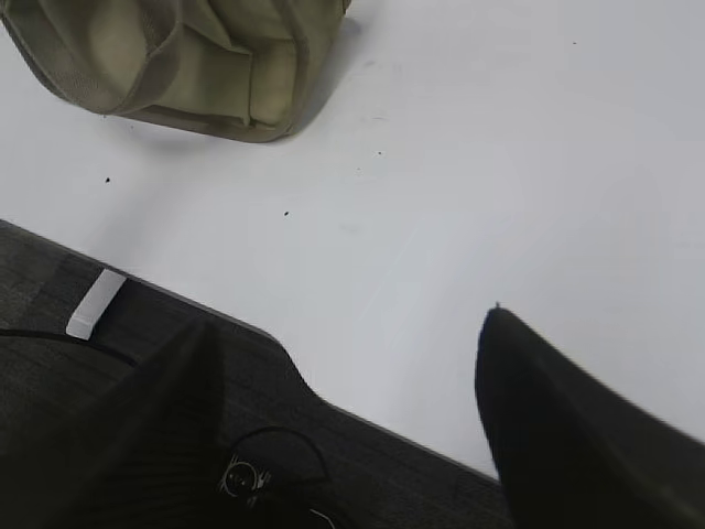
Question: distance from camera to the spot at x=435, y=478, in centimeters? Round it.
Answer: 96 centimeters

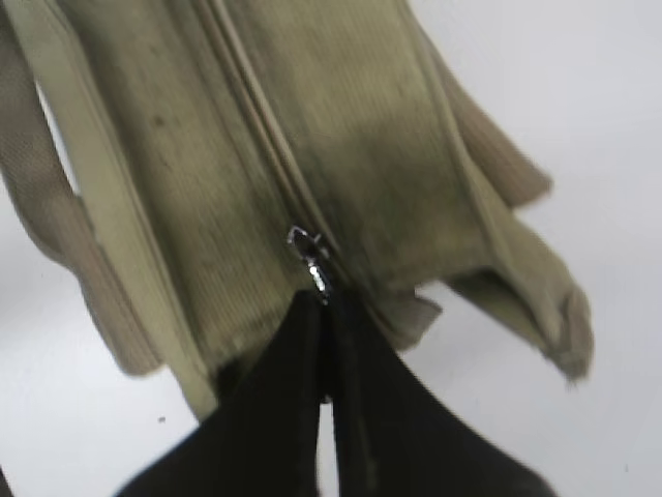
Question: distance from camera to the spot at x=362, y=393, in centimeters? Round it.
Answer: 8 centimeters

